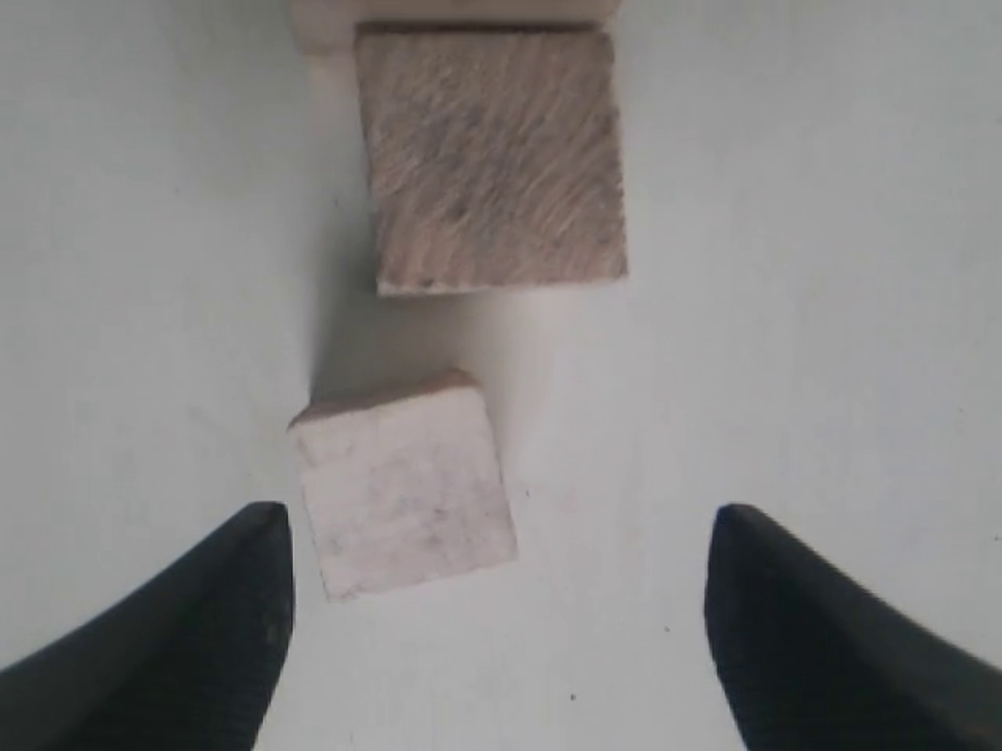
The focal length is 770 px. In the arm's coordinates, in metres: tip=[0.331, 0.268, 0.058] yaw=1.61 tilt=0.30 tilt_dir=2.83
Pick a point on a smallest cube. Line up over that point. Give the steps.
Smallest cube: pixel (406, 485)
Spot straight below the gripper: (479, 508)
Error right in the image ≈ -0.014 m
Error up in the image ≈ 0.005 m
Image right, in the arm's axes = (cos(yaw), sin(yaw)) = (cos(1.61), sin(1.61)) = (-0.039, 0.999)
Image up, in the arm's axes = (-sin(yaw), cos(yaw)) = (-0.999, -0.039)
Move = error right × image right + error up × image up = -0.014 × (-0.039, 0.999) + 0.005 × (-0.999, -0.039) = (-0.004, -0.014) m
Goal = tip + move = (0.331, 0.268) + (-0.004, -0.014) = (0.327, 0.254) m
Length of the move = √((-0.004)² + (-0.014)²) = 0.015 m
Lined up already (within 0.02 m)? 0.015 < 0.02, so yes
